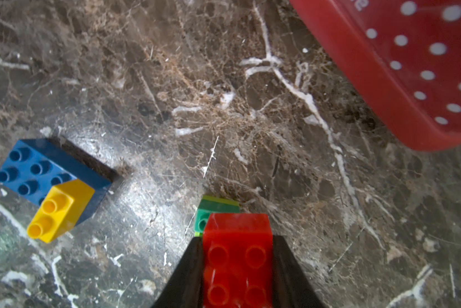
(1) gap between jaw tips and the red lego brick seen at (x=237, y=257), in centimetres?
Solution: approximately 1.3 cm
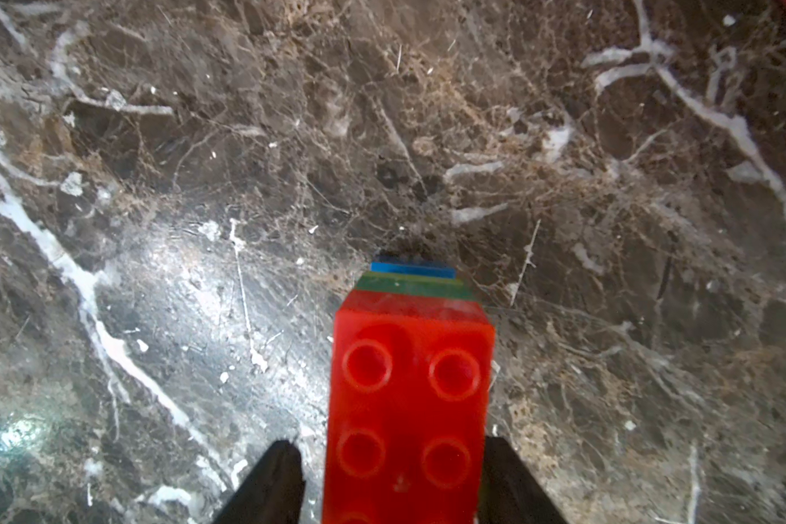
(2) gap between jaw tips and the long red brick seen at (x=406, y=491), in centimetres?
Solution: approximately 2.3 cm
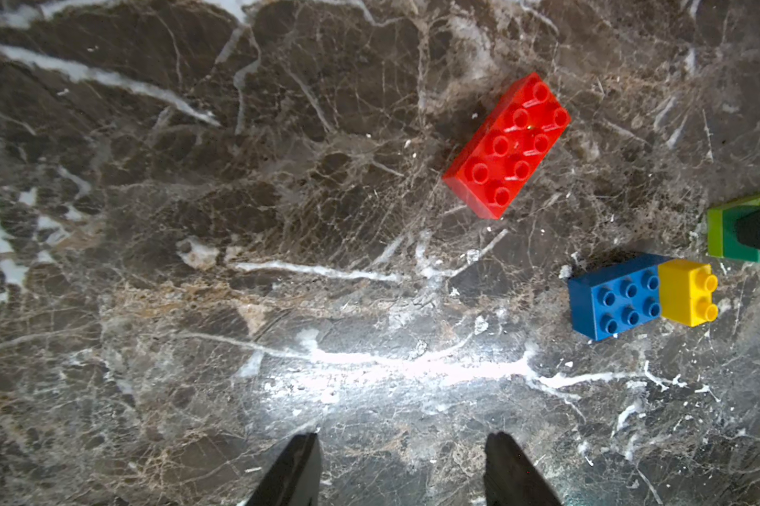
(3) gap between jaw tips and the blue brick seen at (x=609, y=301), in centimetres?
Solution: approximately 16.3 cm
